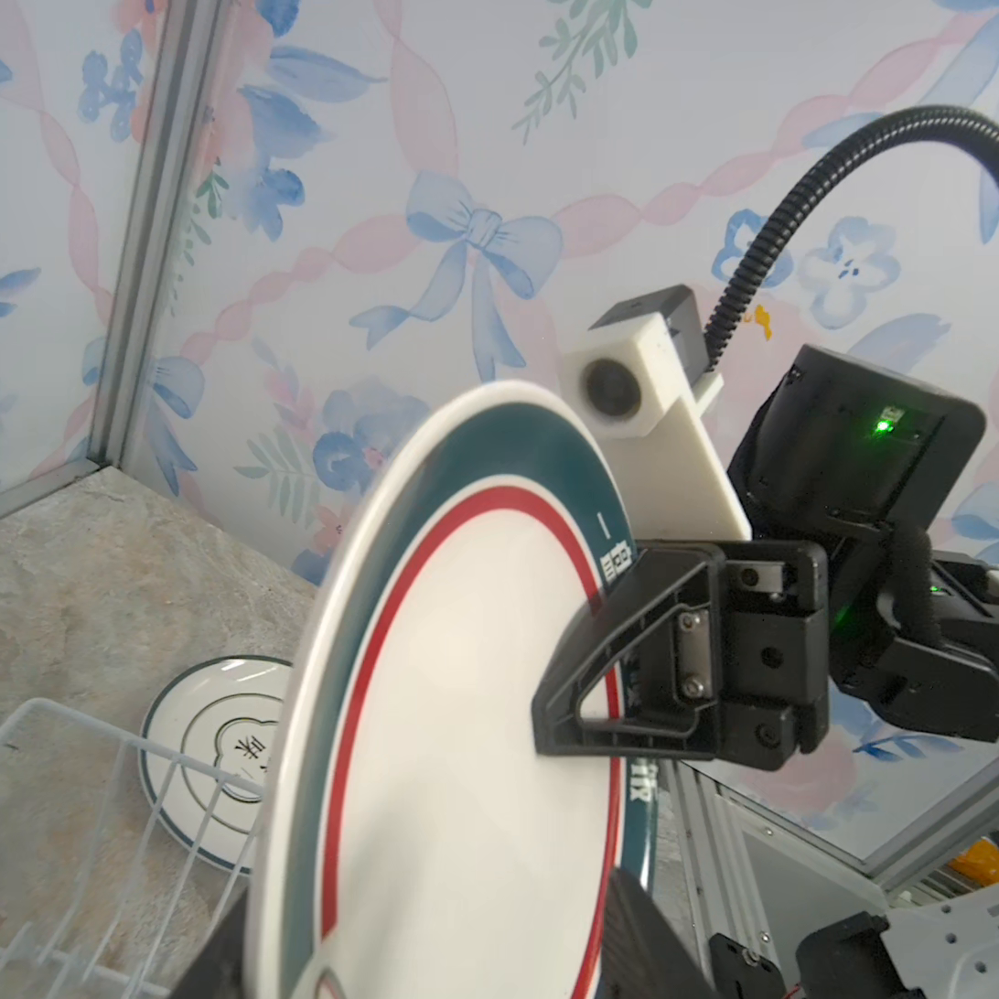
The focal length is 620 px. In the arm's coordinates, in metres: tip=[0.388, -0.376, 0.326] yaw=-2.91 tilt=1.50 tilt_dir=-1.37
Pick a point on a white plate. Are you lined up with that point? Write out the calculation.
White plate: pixel (443, 844)
Going straight down, the gripper lands at: (394, 958)
Gap right in the image: about 0.009 m
Gap up in the image: about 0.022 m
Image right, in the arm's axes = (cos(yaw), sin(yaw)) = (cos(-2.91), sin(-2.91)) = (-0.973, -0.230)
Image up, in the arm's axes = (-sin(yaw), cos(yaw)) = (0.230, -0.973)
Move = gap right * image right + gap up * image up = 0.009 * (-0.973, -0.230) + 0.022 * (0.230, -0.973) = (-0.004, -0.023) m
Goal = tip + move = (0.388, -0.376) + (-0.004, -0.023) = (0.384, -0.399) m
Length of the move = sqrt((-0.004)^2 + (-0.023)^2) = 0.023 m
Lined up (within 0.02 m)? 0.023 >= 0.02, so no
